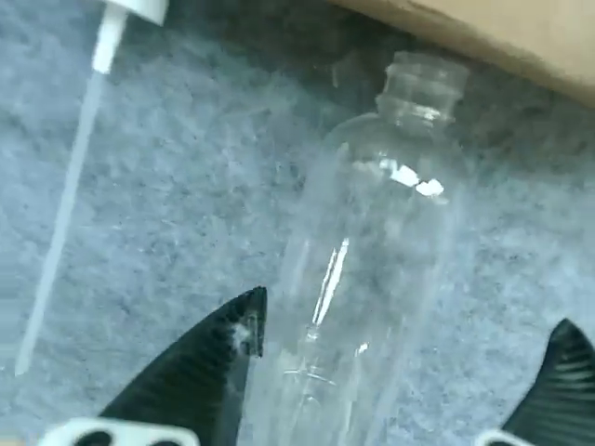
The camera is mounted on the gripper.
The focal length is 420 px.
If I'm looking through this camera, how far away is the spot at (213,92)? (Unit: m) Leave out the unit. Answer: 0.126
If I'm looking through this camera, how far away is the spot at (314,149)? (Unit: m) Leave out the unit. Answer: 0.129
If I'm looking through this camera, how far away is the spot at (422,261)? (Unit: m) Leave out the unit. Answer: 0.135
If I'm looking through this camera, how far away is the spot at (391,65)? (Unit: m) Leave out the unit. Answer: 0.120
